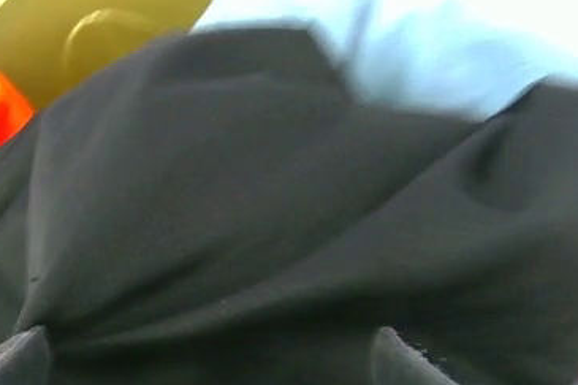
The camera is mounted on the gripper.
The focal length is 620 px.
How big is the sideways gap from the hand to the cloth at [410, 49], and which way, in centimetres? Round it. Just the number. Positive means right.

7

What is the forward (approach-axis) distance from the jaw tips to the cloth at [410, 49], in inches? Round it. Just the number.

5

